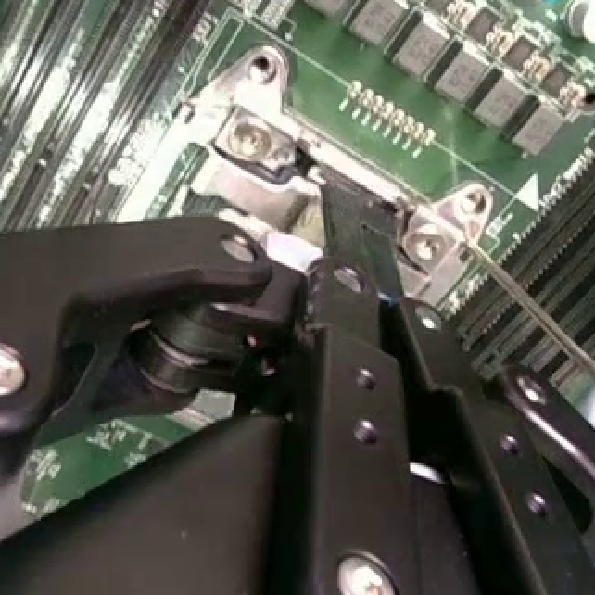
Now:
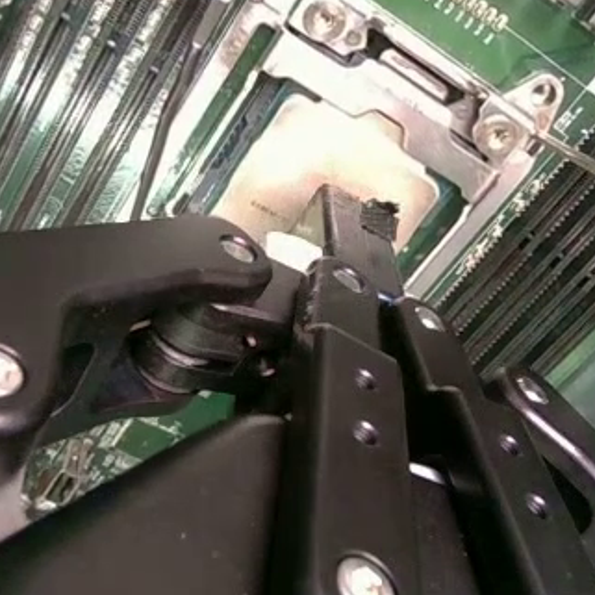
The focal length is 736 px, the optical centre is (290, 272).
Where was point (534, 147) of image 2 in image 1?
[465, 254]
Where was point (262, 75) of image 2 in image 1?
[191, 192]
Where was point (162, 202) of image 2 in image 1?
hidden
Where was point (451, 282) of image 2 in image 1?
hidden
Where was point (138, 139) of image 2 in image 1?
hidden
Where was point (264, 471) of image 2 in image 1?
on the gripper
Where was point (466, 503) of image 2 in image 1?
on the gripper
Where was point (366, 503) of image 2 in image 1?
on the gripper
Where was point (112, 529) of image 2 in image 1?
on the gripper
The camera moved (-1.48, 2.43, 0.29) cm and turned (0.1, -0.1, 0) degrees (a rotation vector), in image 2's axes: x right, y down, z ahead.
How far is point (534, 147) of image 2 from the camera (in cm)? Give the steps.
Match in image 1: (465, 254)
Lens distortion: small
Without the rotation = (465, 254) rotated by (-0.1, 0.1, 0) degrees = (466, 255)
Parallax in y = 255 − 147 = 108 px
Pixels from centre = 255 − 272 = -17 px
Depth = (focal length × move down − pixels from centre × move ahead) / parallax = (736 × 2.43 − (-17) × 0.29) / 108 = (1788.48 − (-4.93)) / 108 = 1793.41 / 108 = 16.6 cm
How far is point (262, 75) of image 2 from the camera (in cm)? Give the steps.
Match in image 1: (191, 192)
Lens distortion: small
Without the rotation = (191, 192) rotated by (-0.1, 0.1, 0) degrees = (192, 193)
Parallax in y = 193 − 75 = 118 px
Pixels from centre = 193 − 272 = -79 px
Depth = (focal length × move down − pixels from centre × move ahead) / parallax = (736 × 2.43 − (-79) × 0.29) / 118 = (1788.48 − (-22.91)) / 118 = 1811.39 / 118 = 15.4 cm
